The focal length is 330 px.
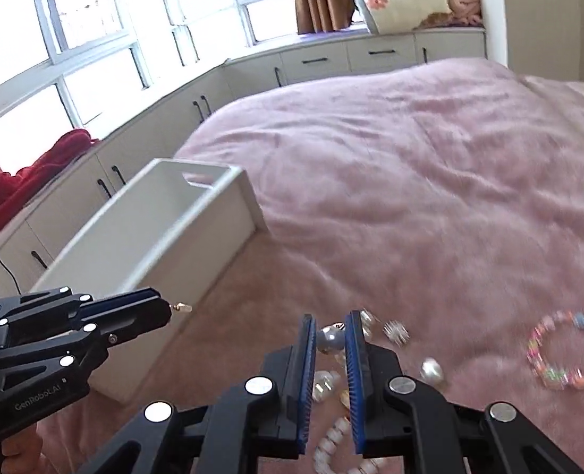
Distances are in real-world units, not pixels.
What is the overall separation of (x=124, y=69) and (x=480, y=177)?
219.4 centimetres

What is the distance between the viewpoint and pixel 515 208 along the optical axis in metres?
0.308

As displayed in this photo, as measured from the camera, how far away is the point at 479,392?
0.649 feet

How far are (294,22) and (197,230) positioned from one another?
7.315 feet

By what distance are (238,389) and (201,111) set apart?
165.4cm

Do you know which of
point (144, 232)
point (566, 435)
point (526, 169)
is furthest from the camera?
point (144, 232)

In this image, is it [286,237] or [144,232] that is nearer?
[286,237]

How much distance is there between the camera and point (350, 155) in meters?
0.496

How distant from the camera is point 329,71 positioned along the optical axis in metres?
1.572

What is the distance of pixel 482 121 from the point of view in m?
0.416

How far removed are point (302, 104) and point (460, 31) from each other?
1.182m

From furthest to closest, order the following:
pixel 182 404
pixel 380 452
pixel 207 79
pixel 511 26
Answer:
1. pixel 207 79
2. pixel 511 26
3. pixel 182 404
4. pixel 380 452

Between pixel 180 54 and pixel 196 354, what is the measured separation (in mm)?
2632

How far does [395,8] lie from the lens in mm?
1226

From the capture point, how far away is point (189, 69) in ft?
6.130

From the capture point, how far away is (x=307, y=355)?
9.4 centimetres

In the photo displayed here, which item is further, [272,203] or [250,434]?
[272,203]

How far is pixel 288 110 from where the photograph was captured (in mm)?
703

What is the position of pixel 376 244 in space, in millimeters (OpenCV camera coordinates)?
(93, 9, 351)

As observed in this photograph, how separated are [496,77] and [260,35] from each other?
81.80 inches

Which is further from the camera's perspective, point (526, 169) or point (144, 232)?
point (144, 232)

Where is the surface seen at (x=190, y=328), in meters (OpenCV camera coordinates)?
(-0.115, 0.101, 0.343)

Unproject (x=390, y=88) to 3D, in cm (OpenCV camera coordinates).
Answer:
(20.9, -33.0, 64.6)
